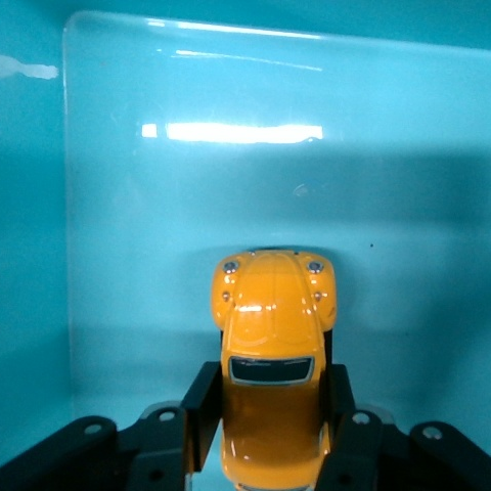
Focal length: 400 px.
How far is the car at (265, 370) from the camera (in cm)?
14.2
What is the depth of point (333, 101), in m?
0.165
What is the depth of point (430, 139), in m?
0.167
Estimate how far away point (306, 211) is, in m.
0.176
